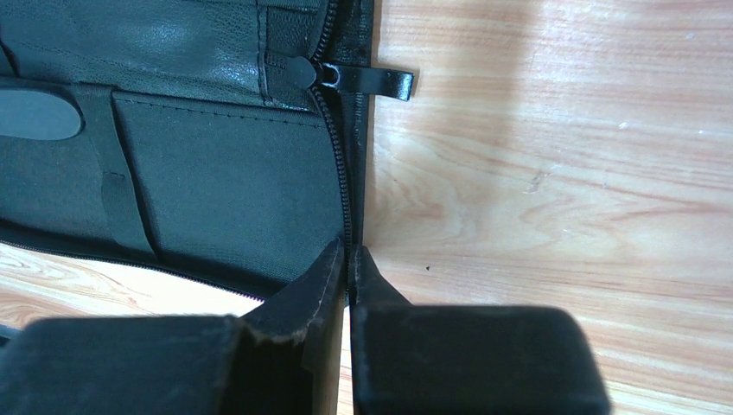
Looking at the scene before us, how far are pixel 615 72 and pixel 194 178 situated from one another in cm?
15.3

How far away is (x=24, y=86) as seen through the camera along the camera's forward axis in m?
0.153

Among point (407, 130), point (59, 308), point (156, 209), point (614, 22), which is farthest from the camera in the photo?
point (59, 308)

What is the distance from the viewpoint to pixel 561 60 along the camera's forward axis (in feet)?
0.333

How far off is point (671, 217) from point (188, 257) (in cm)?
19.5

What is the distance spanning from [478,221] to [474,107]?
0.135 feet

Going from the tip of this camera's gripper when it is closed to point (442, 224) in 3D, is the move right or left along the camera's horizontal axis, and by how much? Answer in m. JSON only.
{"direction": "right", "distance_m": 0.036}

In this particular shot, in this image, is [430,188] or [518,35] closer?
[518,35]

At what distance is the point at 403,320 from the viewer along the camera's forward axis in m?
0.033

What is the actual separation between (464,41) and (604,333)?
12.0 centimetres

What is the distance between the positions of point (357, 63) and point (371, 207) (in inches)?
2.10

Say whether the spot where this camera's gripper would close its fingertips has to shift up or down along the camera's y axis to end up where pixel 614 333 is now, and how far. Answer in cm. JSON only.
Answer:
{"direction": "down", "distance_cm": 3.0}

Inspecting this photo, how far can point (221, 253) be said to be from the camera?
0.175 m

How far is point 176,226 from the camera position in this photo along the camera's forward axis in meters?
0.174

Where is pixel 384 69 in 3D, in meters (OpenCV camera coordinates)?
(0.007, -0.041, 0.113)

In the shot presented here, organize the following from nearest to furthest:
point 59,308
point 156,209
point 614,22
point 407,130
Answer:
point 614,22 → point 407,130 → point 156,209 → point 59,308

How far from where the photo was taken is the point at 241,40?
12.0 cm

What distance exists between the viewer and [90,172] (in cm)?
17.4

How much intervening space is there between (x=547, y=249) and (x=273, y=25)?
11.9 centimetres

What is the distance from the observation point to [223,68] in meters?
0.127

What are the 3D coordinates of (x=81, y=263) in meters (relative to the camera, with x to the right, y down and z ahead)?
(-0.169, 0.035, 0.221)

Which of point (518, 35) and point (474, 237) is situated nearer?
point (518, 35)

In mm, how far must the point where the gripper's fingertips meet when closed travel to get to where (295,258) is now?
28

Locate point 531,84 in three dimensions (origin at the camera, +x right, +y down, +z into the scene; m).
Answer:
(0.049, -0.035, 0.107)

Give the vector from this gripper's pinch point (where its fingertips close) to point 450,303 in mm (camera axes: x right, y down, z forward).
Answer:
(43, 23, 6)

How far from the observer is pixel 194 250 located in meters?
0.179

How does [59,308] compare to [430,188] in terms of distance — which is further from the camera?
[59,308]
